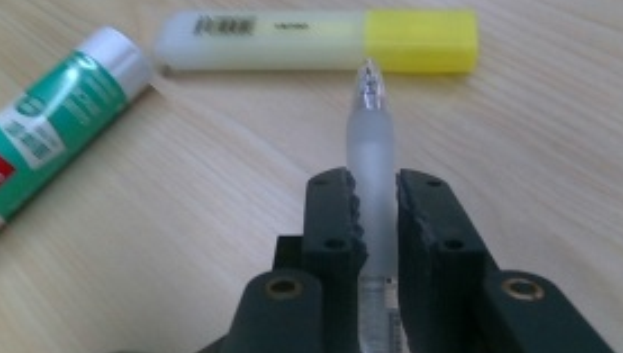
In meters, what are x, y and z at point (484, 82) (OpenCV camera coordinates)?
(0.064, -0.035, 0.179)

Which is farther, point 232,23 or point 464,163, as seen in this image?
point 232,23

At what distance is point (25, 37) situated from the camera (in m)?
0.221

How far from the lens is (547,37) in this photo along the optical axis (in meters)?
0.188

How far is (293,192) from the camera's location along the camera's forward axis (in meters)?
0.161

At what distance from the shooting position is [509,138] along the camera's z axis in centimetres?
16.4

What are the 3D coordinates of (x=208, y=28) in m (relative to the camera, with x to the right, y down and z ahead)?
(-0.039, -0.056, 0.186)

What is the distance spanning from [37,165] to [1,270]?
3.5cm

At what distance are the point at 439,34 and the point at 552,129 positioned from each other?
1.99 inches

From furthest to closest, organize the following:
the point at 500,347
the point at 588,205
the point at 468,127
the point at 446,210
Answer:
the point at 468,127, the point at 588,205, the point at 446,210, the point at 500,347

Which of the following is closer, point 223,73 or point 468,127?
point 468,127

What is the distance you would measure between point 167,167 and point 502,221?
112 millimetres

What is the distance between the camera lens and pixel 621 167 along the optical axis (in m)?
0.153

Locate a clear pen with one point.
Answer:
[372, 145]

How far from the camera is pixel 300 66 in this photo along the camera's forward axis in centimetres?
18.2

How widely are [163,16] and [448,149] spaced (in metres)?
0.139

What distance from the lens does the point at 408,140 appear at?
16.7 centimetres

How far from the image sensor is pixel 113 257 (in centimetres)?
15.5
